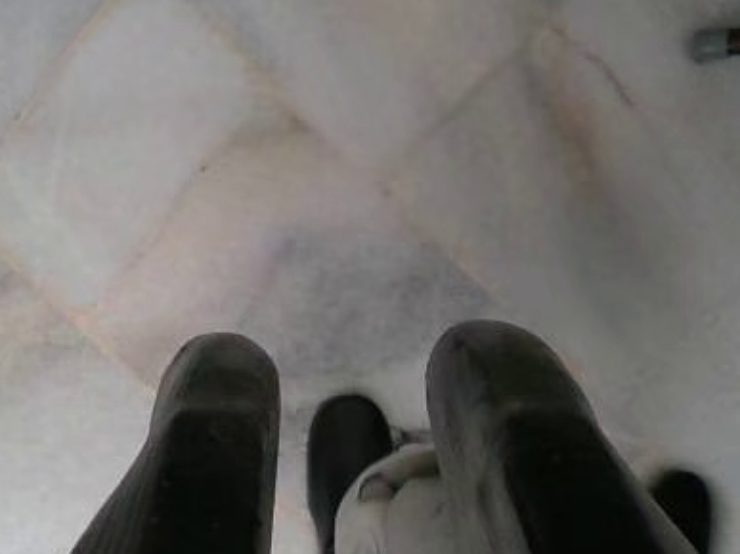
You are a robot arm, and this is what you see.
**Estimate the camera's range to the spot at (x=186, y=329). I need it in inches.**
25.2

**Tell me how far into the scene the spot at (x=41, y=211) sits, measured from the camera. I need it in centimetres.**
63.8

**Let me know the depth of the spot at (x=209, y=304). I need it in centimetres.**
64.5

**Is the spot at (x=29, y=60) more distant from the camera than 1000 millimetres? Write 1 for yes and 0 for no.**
0

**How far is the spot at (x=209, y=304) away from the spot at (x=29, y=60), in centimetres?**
25.5

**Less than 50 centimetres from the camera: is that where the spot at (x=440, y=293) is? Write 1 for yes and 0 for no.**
0

